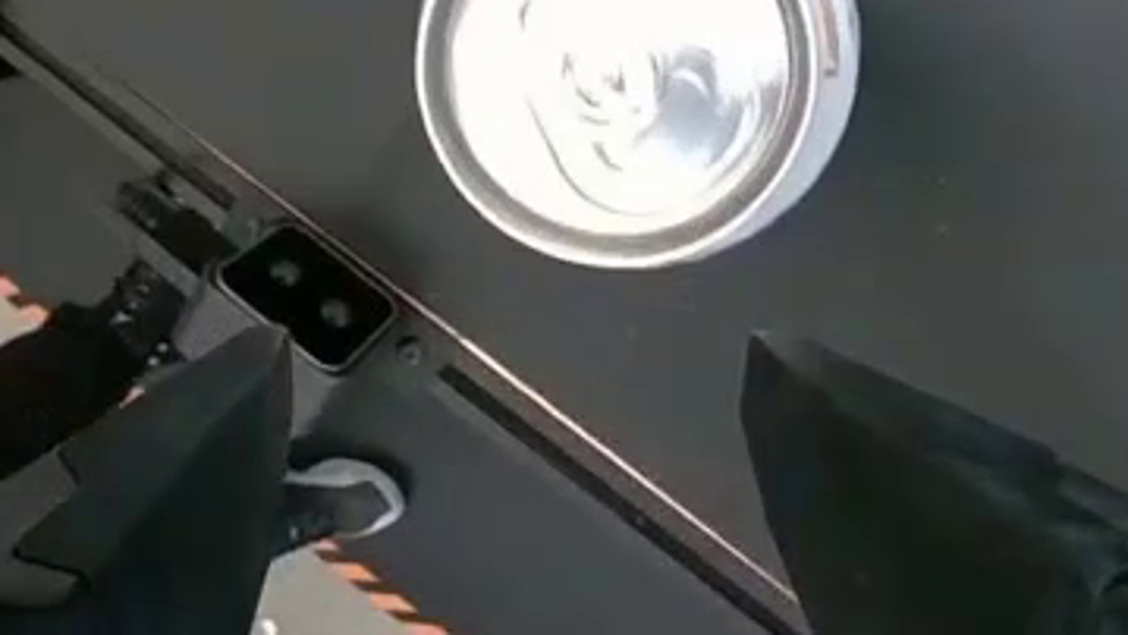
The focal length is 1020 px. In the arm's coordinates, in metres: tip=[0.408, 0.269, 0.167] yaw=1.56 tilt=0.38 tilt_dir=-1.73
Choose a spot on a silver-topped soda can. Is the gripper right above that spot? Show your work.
Silver-topped soda can: pixel (642, 29)
Spot straight below the gripper: (603, 229)
Gap right in the picture ≈ 0.004 m
Gap up in the picture ≈ 0.028 m
Picture right, in the arm's axes = (cos(yaw), sin(yaw)) = (cos(1.56), sin(1.56)) = (0.011, 1.000)
Picture up, in the arm's axes = (-sin(yaw), cos(yaw)) = (-1.000, 0.011)
Move = gap right × picture right + gap up × picture up = 0.004 × (0.011, 1.000) + 0.028 × (-1.000, 0.011) = (-0.028, 0.004) m
New position = tip + move = (0.408, 0.269) + (-0.028, 0.004) = (0.380, 0.273) m
Length of the move = √((-0.028)² + 0.004²) = 0.028 m
Lined up (within 0.02 m)? 0.028 ≥ 0.02, so no
